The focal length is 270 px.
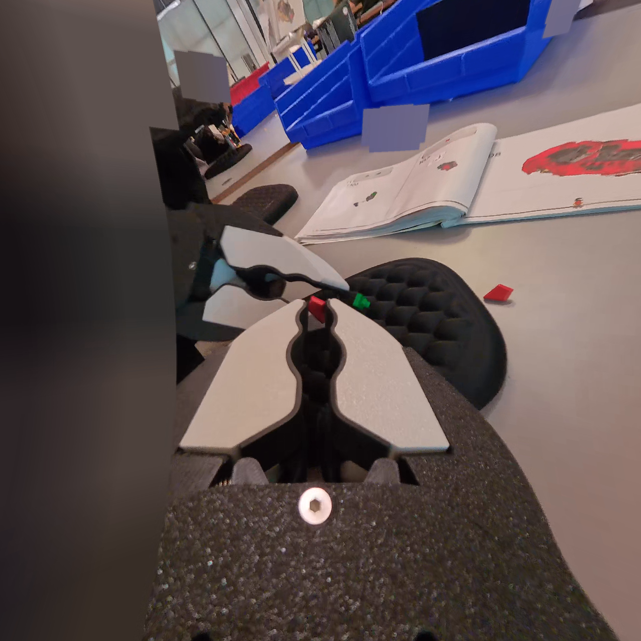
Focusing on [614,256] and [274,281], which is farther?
[274,281]

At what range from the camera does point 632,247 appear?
146 mm

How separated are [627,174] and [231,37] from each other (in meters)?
7.308

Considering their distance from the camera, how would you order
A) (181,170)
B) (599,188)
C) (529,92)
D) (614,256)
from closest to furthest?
(614,256) → (599,188) → (529,92) → (181,170)

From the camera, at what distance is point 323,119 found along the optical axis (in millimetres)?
474

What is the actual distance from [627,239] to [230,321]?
23.5 centimetres

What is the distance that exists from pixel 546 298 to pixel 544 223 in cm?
6.7

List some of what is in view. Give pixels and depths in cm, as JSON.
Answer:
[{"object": "open instruction booklet", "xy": [433, 187], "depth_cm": 23.4}]

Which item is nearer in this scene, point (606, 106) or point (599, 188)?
point (599, 188)

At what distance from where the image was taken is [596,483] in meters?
0.100

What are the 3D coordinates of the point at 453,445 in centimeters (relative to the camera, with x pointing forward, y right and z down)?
(6.5, 3.2, 3.0)

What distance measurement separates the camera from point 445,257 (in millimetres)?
205

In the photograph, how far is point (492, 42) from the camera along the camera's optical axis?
0.296 m

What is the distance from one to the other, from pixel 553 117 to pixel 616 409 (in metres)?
0.280

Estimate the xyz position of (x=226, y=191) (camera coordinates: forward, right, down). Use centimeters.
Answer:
(66.9, -23.5, -32.0)

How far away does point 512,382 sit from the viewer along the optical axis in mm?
133

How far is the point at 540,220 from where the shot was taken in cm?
18.6

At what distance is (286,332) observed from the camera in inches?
4.02
